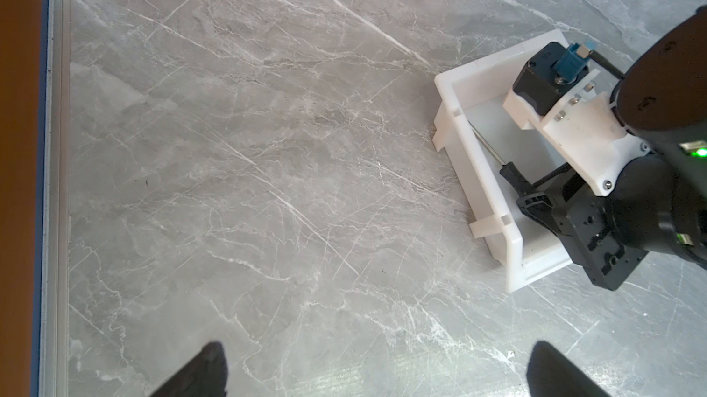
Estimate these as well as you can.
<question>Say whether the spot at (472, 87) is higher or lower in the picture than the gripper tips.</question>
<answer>higher</answer>
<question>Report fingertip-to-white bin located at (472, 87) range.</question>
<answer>about 257 mm</answer>
